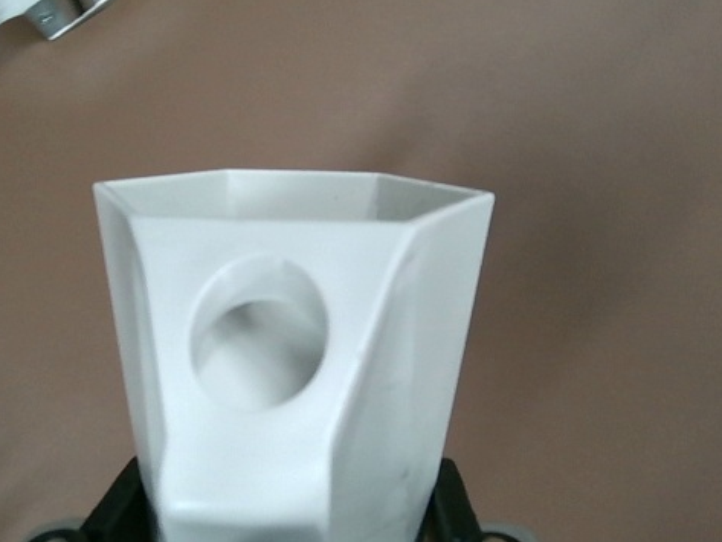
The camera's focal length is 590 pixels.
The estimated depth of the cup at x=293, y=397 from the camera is 98 mm.
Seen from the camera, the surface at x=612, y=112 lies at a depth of 641 mm.
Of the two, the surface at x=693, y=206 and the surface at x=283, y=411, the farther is the surface at x=693, y=206.
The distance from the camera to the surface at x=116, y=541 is 118 mm.
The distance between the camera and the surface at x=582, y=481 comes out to 564 mm.
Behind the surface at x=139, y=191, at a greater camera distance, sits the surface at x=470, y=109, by 480 mm.
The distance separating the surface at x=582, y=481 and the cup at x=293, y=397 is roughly 545 mm.
